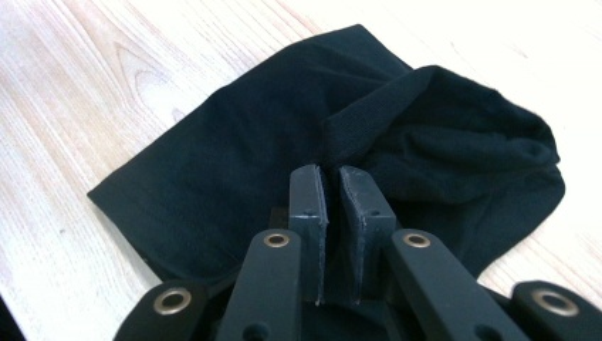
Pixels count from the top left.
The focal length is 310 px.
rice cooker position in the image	not visible
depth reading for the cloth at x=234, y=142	6.8 inches
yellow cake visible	N
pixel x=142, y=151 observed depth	7.4 inches
